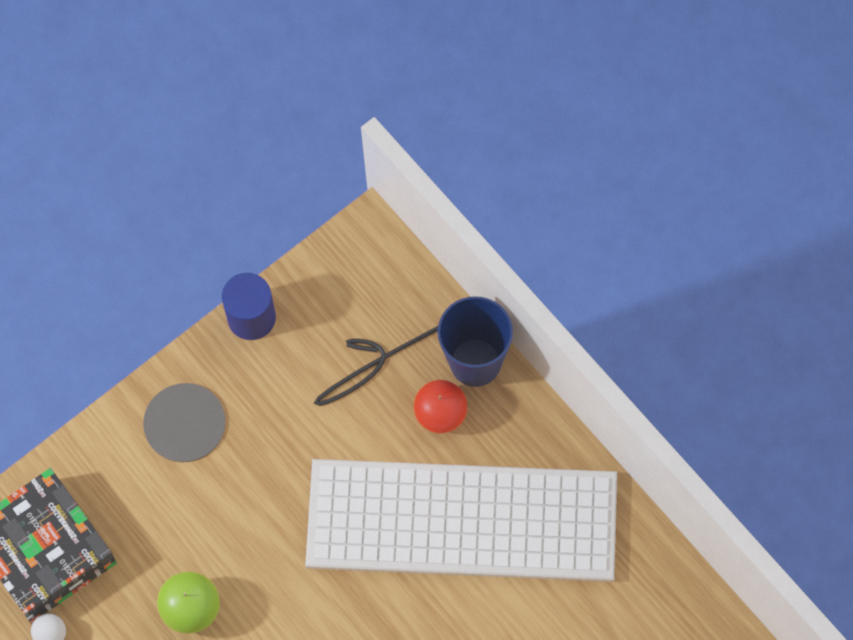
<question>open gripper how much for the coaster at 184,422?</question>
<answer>0.3 ft</answer>
